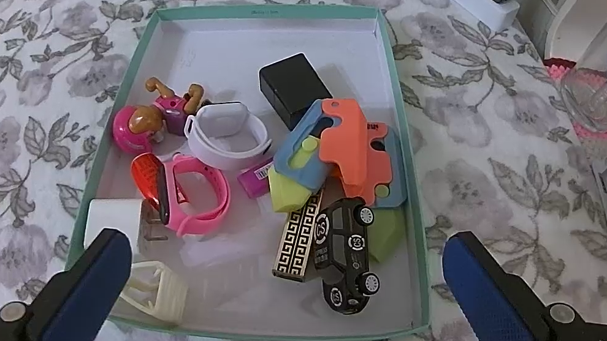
Is the black toy car narrow enough to fit in the gripper, which opens to 5.7 centimeters?
a: No b: Yes
-> b: Yes
With respect to the black toy car, does the blue-and-orange toy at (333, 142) appear down or up in the frame?
a: up b: down
-> a: up
